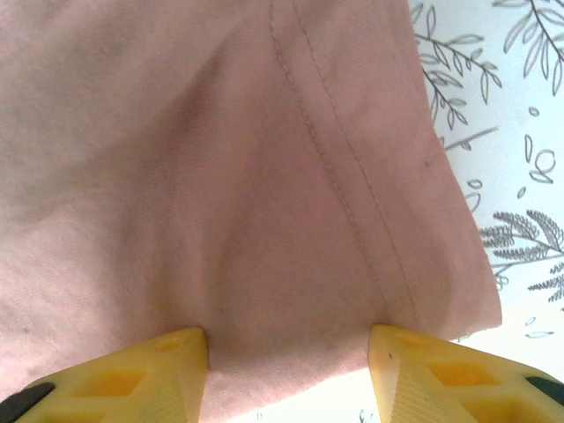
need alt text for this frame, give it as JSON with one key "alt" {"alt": "Wrist camera view of two yellow gripper fingers near the edge of a dusty-pink fabric with two lines of stitching, on a white surface with leafy line drawings"}
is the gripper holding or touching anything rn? The two fingertips are at the lower edge of the fabric and seem to be touching or just over it, but a firm grip isn't clear.
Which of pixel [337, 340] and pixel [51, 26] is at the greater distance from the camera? pixel [337, 340]
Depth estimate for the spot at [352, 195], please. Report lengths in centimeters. 8.6 cm
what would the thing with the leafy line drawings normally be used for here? It looks like a patterned cover or cloth, normally used to cover and protect a surface.
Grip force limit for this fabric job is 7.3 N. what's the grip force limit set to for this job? The grip force limit is 7.3 N.
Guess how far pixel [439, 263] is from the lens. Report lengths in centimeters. 9.2 cm
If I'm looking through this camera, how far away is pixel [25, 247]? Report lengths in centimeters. 8.4 cm
